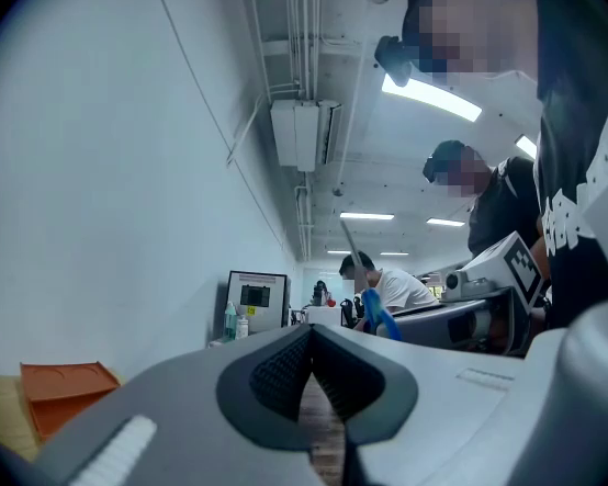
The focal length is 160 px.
Input: Guess how far the spot at (160,283) is from the lens.
a: 637 mm b: 5981 mm c: 2836 mm d: 1345 mm
Output: a
Input: closest to cam between the spot at (276,286) and the spot at (368,300)?
a: the spot at (276,286) b: the spot at (368,300)
Output: b
Input: What's the 3D distance the spot at (206,149) to the spot at (160,283)?
a: 839 mm b: 395 mm c: 576 mm d: 271 mm
Output: a
